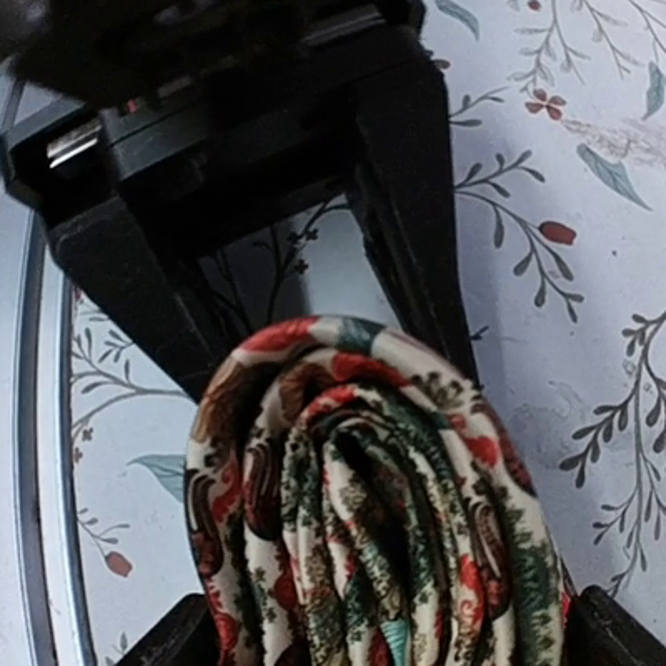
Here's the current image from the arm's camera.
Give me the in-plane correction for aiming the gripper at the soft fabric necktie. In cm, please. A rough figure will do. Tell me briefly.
Approximately 0 cm left and 2 cm up.

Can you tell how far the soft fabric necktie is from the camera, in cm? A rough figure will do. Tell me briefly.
8 cm from the camera.

